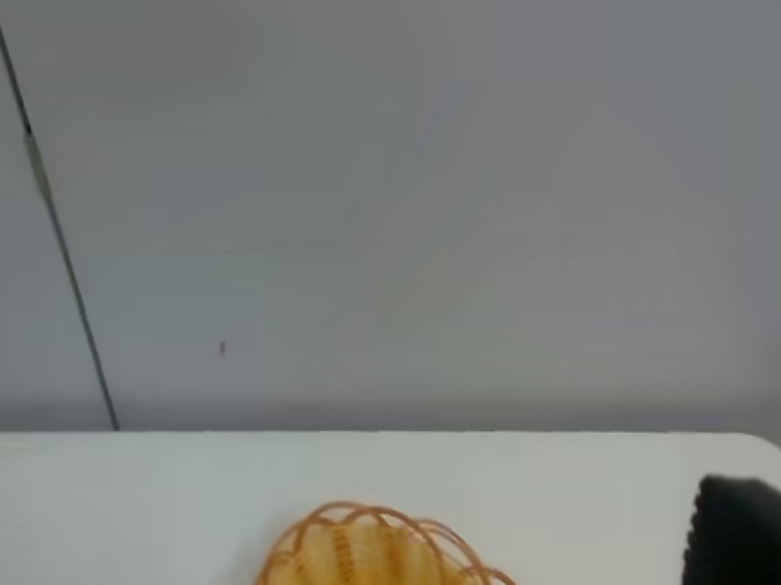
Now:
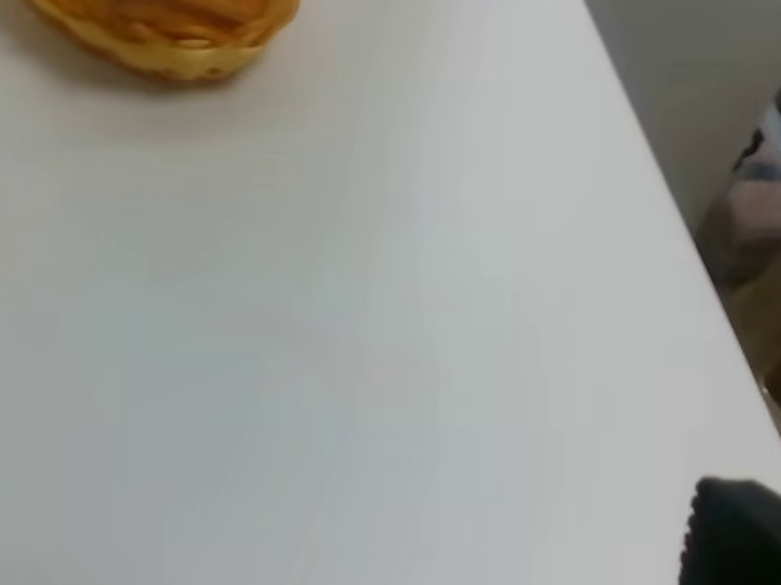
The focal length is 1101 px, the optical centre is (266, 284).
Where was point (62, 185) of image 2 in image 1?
out of view
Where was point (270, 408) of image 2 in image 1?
out of view
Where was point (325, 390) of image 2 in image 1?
out of view
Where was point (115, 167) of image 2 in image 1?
out of view
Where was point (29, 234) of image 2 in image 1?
out of view
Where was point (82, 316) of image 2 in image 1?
out of view
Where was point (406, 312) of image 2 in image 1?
out of view
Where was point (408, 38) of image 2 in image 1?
out of view
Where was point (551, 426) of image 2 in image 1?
out of view
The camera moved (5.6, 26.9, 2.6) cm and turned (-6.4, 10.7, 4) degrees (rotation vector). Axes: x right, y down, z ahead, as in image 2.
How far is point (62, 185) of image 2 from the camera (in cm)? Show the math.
Same point in image 1: out of view, so can't triangulate
Estimated depth ~ 47.3 cm
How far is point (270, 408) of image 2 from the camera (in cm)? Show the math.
Same point in image 1: out of view, so can't triangulate
Estimated depth ~ 41.3 cm
